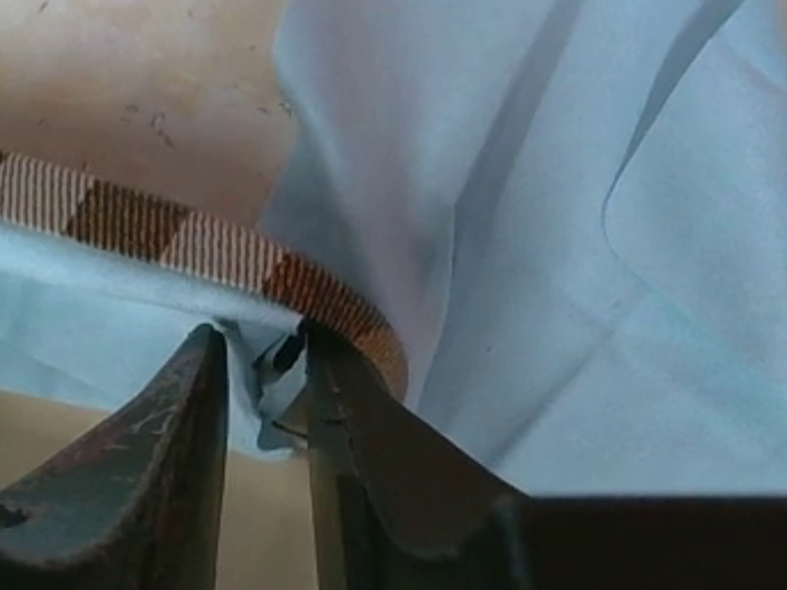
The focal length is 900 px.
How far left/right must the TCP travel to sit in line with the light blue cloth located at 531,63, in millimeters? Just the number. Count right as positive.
47

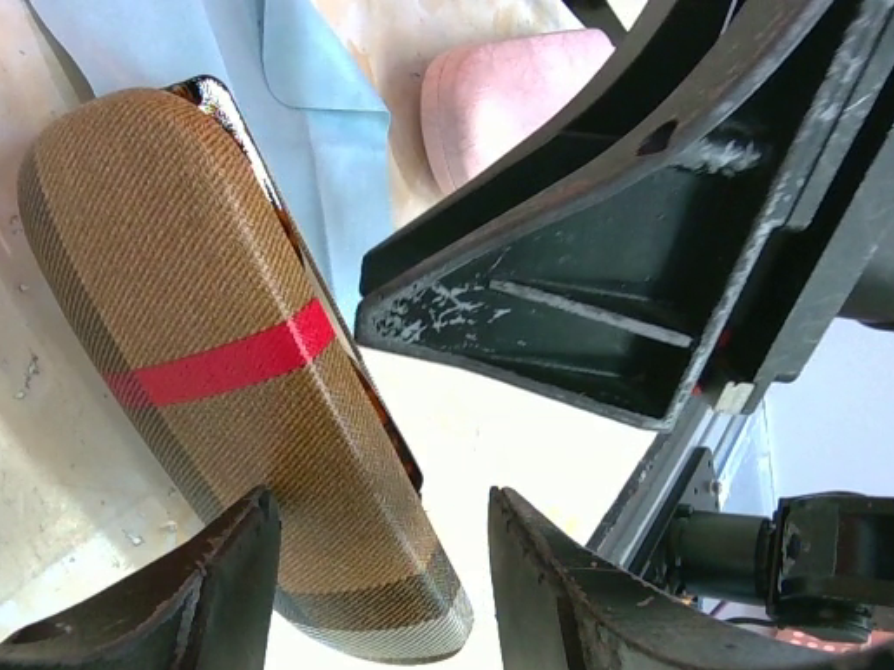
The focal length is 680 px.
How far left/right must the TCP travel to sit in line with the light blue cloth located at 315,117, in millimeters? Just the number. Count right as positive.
-25

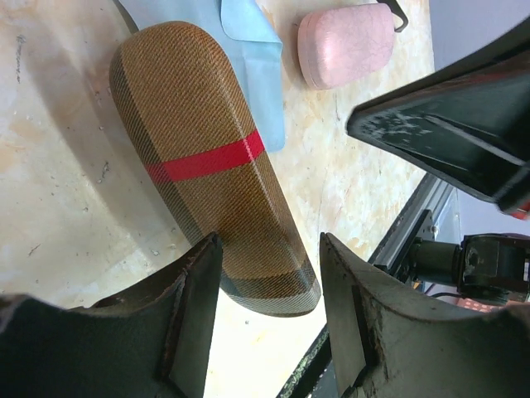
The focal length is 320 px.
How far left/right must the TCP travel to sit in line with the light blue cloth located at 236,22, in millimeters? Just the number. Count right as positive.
-24

